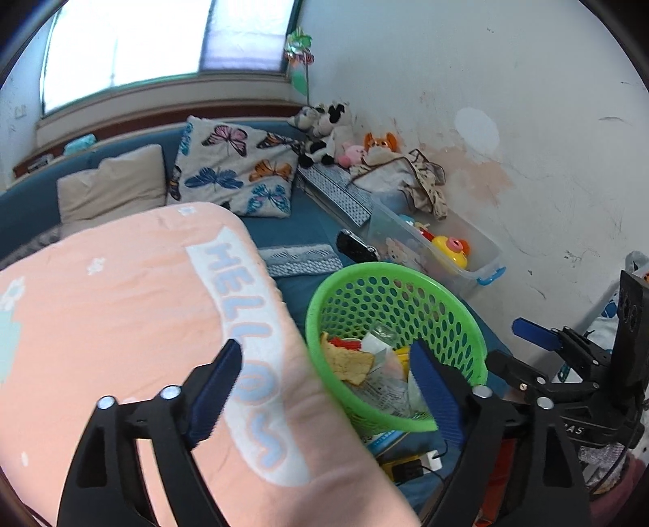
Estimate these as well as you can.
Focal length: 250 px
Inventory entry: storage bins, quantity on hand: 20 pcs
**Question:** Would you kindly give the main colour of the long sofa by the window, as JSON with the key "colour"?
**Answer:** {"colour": "blue"}

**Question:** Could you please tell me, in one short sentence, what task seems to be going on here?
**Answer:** The robot seems to be tidying up or sorting items on a sofa, though the exact task isn't certain.

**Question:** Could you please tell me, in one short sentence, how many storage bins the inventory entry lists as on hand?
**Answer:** The entry lists 20 pcs of storage bins on hand.

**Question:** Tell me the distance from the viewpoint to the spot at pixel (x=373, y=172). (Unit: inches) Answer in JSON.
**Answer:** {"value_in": 37.3}

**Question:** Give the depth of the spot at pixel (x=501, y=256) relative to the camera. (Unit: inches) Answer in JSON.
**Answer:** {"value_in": 26.6}

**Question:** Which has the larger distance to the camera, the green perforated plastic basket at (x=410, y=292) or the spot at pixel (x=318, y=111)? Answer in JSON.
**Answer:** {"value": "spot at pixel (x=318, y=111)"}

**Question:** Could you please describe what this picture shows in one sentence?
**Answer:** Black gripper arms with blue pads are in front of a sofa holding cushions, stuffed toys, a clear plastic bin and a perforated basket of assorted items, with a large pink printed fabric item at the left and a marked white wall behind.

